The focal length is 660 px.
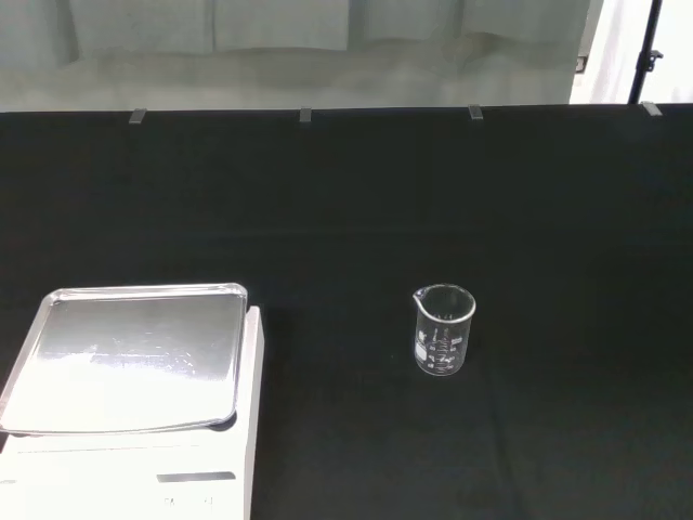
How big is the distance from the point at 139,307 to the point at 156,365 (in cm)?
7.4

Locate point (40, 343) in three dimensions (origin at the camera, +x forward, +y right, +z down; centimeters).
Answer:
(57.0, -26.4, 7.1)

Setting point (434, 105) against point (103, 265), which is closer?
point (103, 265)

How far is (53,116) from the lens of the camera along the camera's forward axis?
1029mm

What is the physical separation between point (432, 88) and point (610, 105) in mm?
284

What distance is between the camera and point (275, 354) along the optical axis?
65.6 cm

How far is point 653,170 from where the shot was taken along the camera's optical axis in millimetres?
920

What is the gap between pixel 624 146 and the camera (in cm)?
97.0

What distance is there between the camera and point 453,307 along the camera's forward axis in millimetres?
636

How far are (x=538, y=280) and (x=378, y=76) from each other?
470mm

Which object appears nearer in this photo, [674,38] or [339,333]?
[339,333]

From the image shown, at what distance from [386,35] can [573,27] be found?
11.30 inches

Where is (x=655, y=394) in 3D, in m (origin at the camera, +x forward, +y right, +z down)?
(0.624, 0.286, 0.125)

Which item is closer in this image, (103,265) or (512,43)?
(103,265)

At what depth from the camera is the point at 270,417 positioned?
1.968 feet

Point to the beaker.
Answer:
(443, 330)

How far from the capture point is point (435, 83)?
1063 mm

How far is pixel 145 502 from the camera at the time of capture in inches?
19.15
